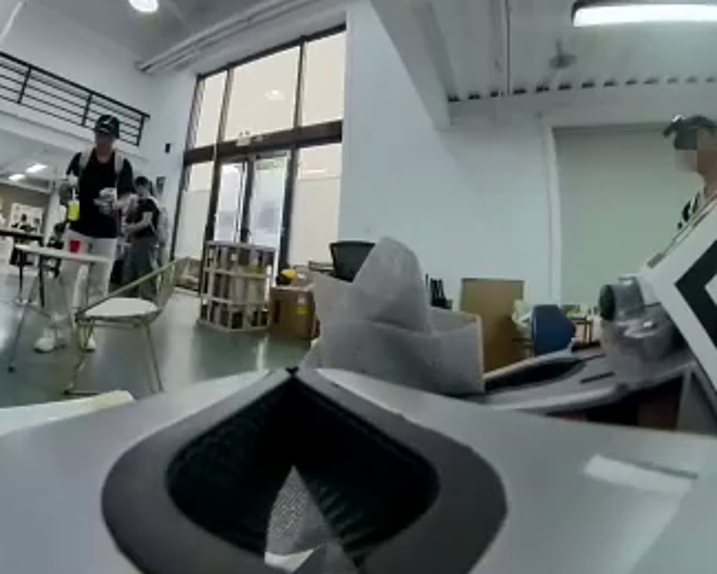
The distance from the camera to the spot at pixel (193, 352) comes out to 2.27 m.
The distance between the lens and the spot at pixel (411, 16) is 1.73 m.
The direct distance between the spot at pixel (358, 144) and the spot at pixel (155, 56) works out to 4.82 m.
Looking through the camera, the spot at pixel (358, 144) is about 3.78 m away.
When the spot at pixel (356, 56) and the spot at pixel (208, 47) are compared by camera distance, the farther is the spot at pixel (208, 47).
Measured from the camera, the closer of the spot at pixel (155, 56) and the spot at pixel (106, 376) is the spot at pixel (106, 376).
